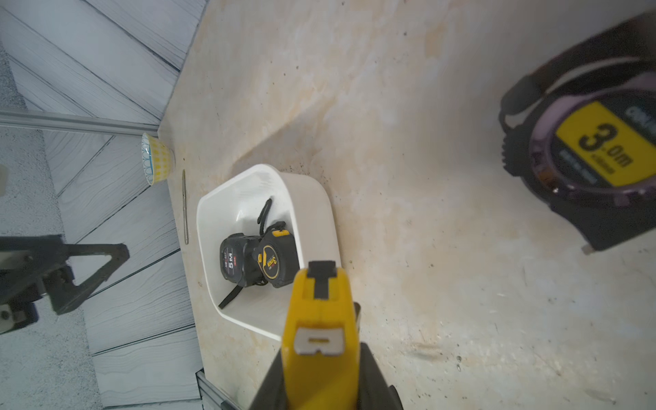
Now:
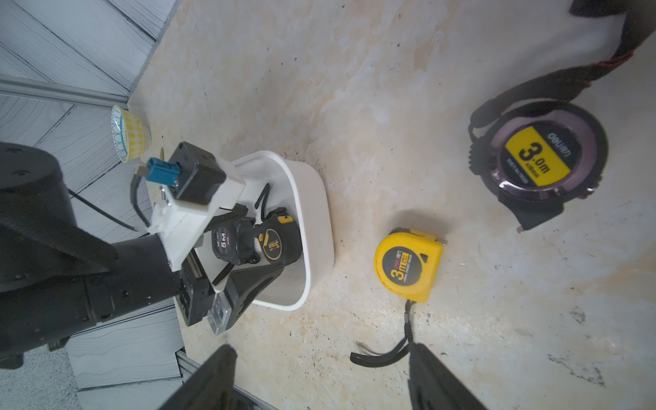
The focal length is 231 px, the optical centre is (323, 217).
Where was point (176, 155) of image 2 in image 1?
moved
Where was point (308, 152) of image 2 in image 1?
[312, 164]
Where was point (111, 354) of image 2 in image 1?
[135, 373]
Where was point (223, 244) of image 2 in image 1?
[231, 264]
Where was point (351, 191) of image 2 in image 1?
[359, 204]
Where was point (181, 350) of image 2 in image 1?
[201, 370]
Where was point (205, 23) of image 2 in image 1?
[217, 46]
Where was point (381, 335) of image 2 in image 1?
[400, 378]
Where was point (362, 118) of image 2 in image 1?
[368, 121]
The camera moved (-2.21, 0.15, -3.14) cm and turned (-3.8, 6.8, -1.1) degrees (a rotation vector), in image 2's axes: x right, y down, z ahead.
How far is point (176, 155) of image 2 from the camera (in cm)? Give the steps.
Same point in image 1: it moved, so can't triangulate
Estimated depth ≈ 16.2 cm
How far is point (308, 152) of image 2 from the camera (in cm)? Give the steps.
Same point in image 1: (312, 164)
Lens distortion: small
With the camera's turn undone = (312, 164) rotated by (3.8, -6.8, 1.1) degrees = (285, 146)
Shift in x = 285 - 308 = -23 px
Pixels from centre = 285 - 323 = -38 px
Depth = (focal length × move right - pixels from centre × move ahead) / shift = (231 × (-2.21) - (-38) × (-3.14)) / (-23) = (-510.51 - 119.32) / (-23) = -629.83 / (-23) = 27.4 cm
